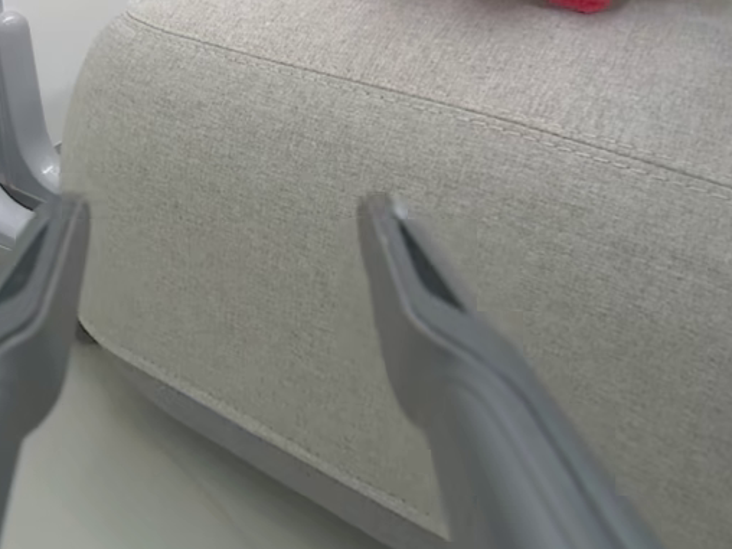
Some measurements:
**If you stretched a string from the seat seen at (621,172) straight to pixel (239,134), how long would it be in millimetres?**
about 165mm

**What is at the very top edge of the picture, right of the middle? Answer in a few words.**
a small bright red or pink object, mostly cut off

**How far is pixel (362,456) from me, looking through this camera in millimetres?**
about 398mm

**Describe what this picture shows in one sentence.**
Two grey gripper fingers reach toward the side of a light grey, fabric-covered piece of furniture with stitched seams, with a bit of something red on top of it and a pale floor below.

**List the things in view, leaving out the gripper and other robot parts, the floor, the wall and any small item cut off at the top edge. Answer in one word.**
Sofa

